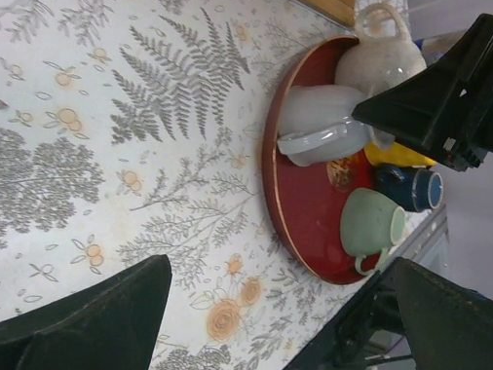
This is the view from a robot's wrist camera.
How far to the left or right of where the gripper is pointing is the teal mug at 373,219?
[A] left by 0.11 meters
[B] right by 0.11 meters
B

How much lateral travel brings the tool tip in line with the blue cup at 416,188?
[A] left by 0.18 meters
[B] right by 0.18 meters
B

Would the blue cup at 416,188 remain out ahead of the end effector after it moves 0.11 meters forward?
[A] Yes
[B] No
A

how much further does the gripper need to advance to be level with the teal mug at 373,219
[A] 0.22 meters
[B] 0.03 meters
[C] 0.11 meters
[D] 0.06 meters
A

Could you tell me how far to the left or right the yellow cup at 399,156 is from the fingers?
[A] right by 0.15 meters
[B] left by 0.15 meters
A

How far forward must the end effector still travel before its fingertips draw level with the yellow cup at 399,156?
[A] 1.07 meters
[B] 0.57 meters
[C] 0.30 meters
C

